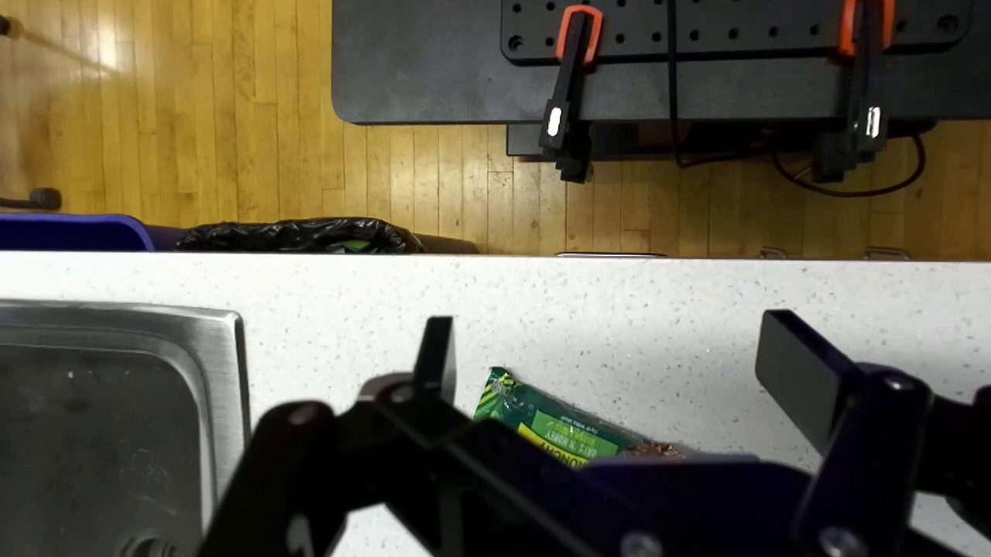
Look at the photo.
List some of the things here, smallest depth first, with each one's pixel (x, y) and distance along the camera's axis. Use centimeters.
green granola bar wrapper: [573, 435], 34.1 cm
black orange clamp: [866, 26], 35.8 cm
black orange clamp: [564, 138], 39.0 cm
stainless steel sink: [124, 428], 60.7 cm
black trash bag: [320, 235], 80.2 cm
blue plastic bin: [18, 231], 93.2 cm

